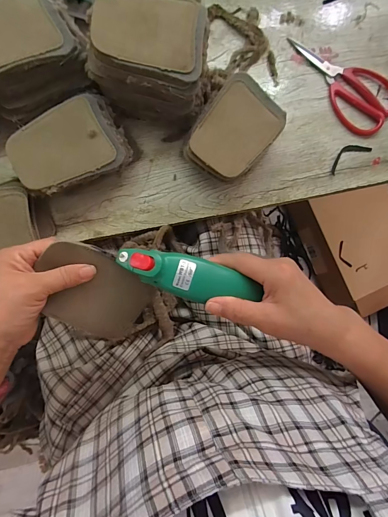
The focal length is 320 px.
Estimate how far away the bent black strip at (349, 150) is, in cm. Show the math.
Endpoints: (330, 174), (372, 148)
Real size ~ 7.3 cm
Apparent size = sqrt((372 - 330)**2 + (174 - 148)**2) = 49 px
Distance from the camera = focal length * real size / apparent size = 320 * 7.3 / 49 = 47.7 cm
